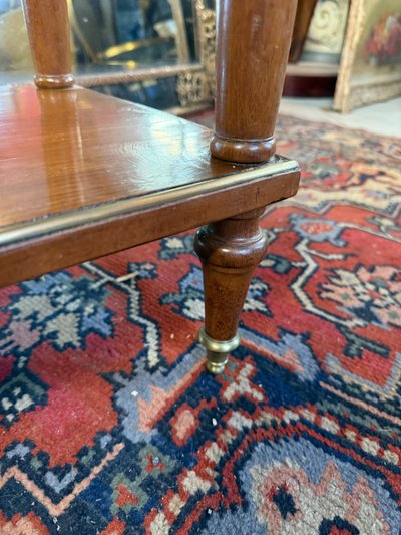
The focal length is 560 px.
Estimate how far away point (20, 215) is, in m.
0.292
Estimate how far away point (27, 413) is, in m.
0.406
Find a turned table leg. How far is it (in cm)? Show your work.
Pixel: (228, 279)
Edge pixels: (212, 371), (240, 215)
Span in pixels = sqrt((240 - 212)^2 + (371 - 215)^2) = 158 px
Real span: about 10.7 cm
Distance from the camera = focal length * real span / span in pixels = 560 * 10.7 / 158 = 37.9 cm
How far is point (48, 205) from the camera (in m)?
0.301
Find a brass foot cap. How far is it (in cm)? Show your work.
Pixel: (219, 343)
Edge pixels: (198, 338), (238, 345)
Span in pixels = sqrt((238 - 198)^2 + (345 - 338)^2) = 41 px
Real span: about 3.0 cm
Distance from the camera = focal length * real span / span in pixels = 560 * 3.0 / 41 = 41.0 cm
